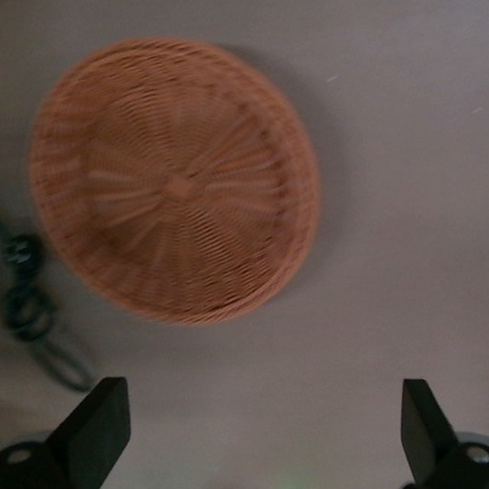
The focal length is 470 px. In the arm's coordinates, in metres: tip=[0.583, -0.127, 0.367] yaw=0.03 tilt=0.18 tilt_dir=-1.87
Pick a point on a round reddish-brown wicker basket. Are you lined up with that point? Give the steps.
Round reddish-brown wicker basket: pixel (174, 177)
Going straight down, the gripper lands at: (307, 187)
Gap right in the picture ≈ -0.144 m
Gap up in the picture ≈ -0.001 m
Picture right, in the arm's axes = (cos(yaw), sin(yaw)) = (cos(0.03), sin(0.03)) = (1.000, 0.030)
Picture up, in the arm's axes = (-sin(yaw), cos(yaw)) = (-0.030, 1.000)
Move = gap right * picture right + gap up * picture up = -0.144 * (1.000, 0.030) + (-0.001) * (-0.030, 1.000) = (-0.144, -0.005) m
Goal = tip + move = (0.583, -0.127) + (-0.144, -0.005) = (0.439, -0.132) m
Length of the move = sqrt((-0.144)^2 + (-0.005)^2) = 0.144 m
Lined up (within 0.02 m)? 0.144 >= 0.02, so no
